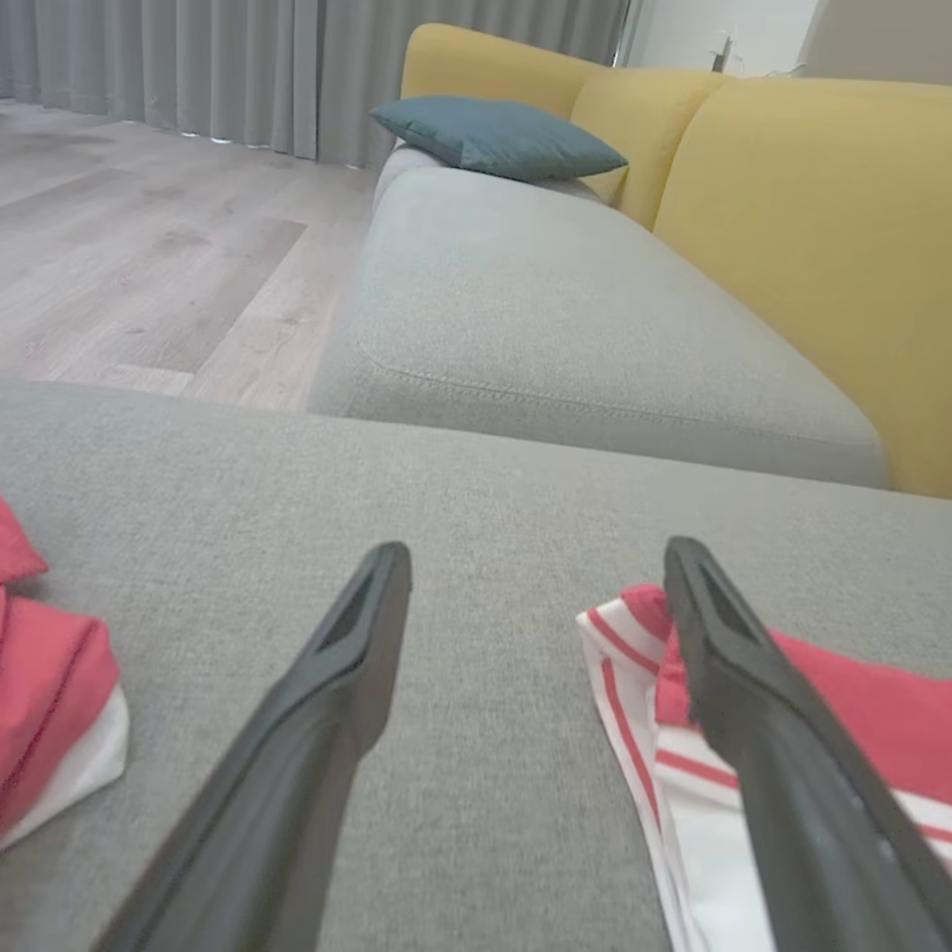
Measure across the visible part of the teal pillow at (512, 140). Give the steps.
Actual size ≈ 65.1 cm
Edges: (372, 111), (626, 164)
Apparent size = √((626 - 372)² + (164 - 111)²) = 259 px
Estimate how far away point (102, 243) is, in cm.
154.3
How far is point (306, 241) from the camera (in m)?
1.923
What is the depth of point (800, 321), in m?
0.883
